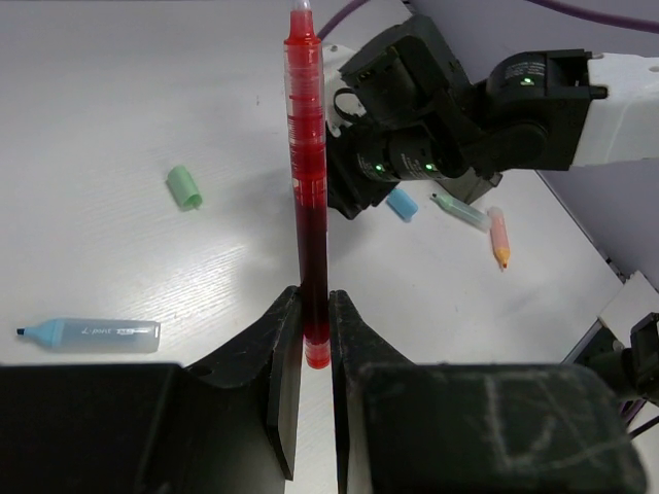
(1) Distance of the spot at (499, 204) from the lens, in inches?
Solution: 25.3
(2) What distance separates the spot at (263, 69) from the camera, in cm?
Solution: 55.3
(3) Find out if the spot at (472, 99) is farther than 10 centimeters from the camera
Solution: Yep
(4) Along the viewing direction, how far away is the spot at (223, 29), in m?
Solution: 0.557
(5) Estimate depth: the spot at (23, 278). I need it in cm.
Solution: 32.6
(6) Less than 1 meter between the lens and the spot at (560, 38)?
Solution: Yep
